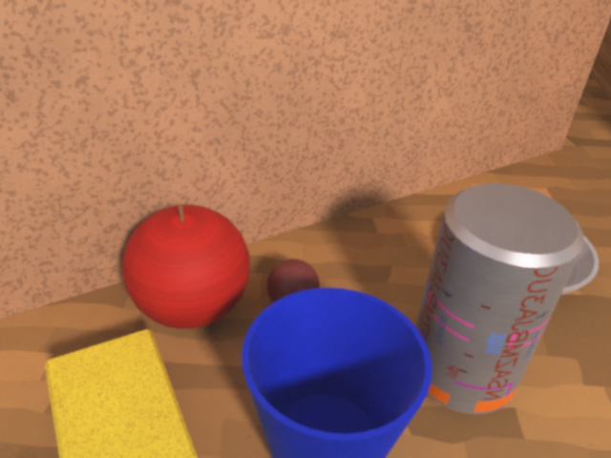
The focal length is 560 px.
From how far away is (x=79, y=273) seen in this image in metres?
0.377

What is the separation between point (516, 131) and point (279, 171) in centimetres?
24.9

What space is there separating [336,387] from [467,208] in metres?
0.129

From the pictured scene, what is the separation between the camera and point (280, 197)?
0.427 meters

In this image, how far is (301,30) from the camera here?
35.5cm

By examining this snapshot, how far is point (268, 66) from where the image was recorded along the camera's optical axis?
0.358m

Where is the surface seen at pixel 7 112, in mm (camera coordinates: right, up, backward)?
(-161, 63, -295)

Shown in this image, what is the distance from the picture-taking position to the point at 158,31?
310 mm

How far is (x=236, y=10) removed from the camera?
12.83 inches

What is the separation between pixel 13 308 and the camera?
36.7cm

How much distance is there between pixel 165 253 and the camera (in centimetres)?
32.2

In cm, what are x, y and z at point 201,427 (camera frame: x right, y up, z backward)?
(-5.8, -11.2, -31.1)

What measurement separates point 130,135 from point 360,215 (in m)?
0.212

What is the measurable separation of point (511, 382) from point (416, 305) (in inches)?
3.80

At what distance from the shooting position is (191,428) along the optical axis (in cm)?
31.0

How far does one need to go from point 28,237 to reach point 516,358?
29.4 centimetres

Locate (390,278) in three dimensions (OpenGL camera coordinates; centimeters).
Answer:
(6.4, -3.7, -41.5)
